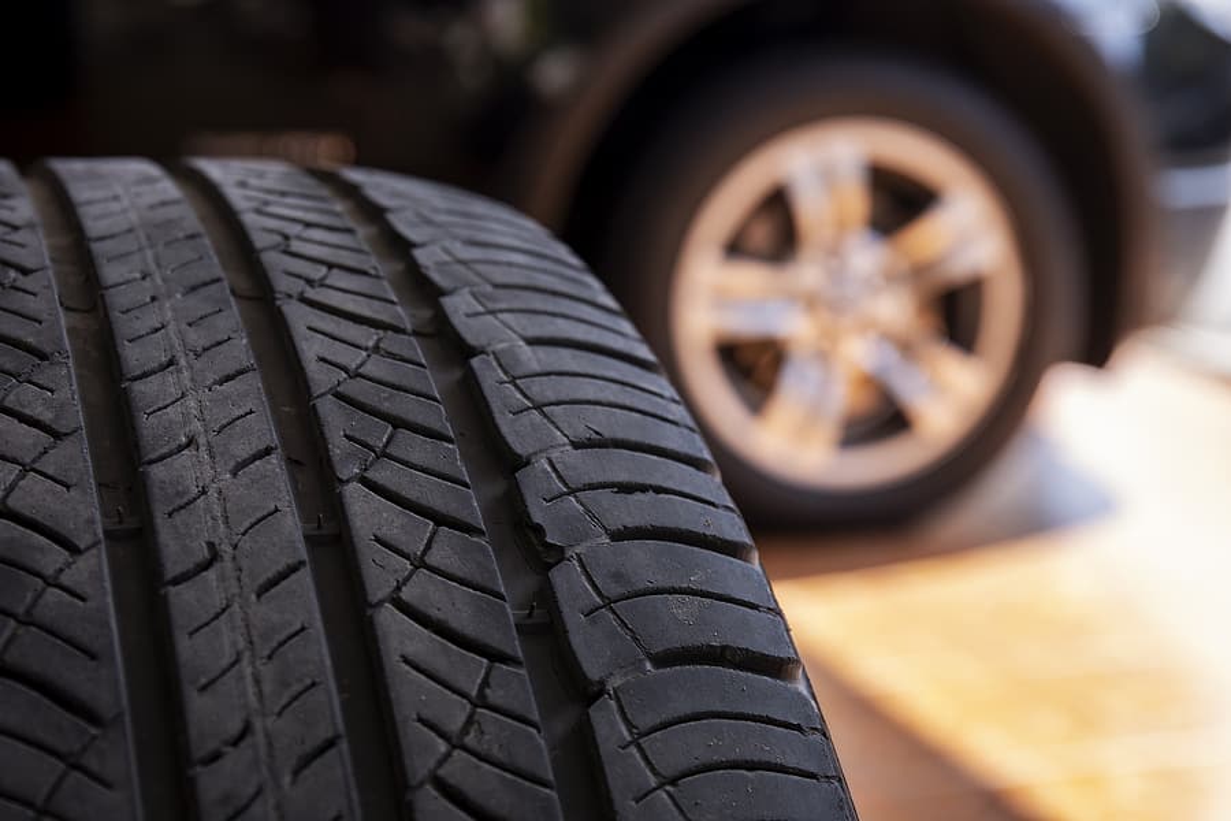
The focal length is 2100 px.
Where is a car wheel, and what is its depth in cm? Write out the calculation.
Pixel: (847, 281)
Endpoints: (744, 67), (949, 490)
Size in the image = √((949 − 744)² + (490 − 67)²) = 470 px
Real size ≈ 63.0 cm
Depth = focal length × real size ÷ size in the image = 2100 × 63.0 ÷ 470 = 281.5 cm
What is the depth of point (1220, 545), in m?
2.960
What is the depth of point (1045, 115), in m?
2.889
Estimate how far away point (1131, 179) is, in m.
2.864
